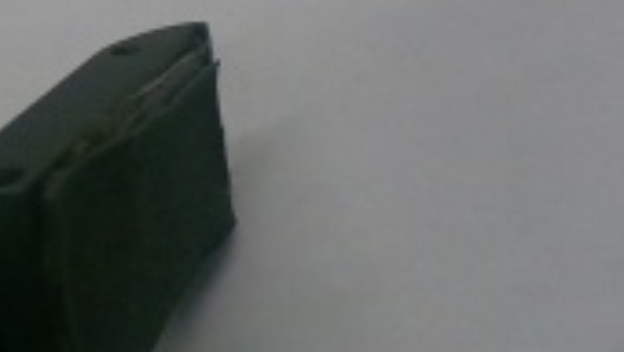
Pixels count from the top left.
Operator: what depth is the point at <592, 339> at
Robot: roughly 9.1 centimeters
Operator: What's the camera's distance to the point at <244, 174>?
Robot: roughly 11.0 centimeters
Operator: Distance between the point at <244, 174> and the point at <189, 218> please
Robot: roughly 2.1 centimeters
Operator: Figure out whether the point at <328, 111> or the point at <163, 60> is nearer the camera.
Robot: the point at <163, 60>
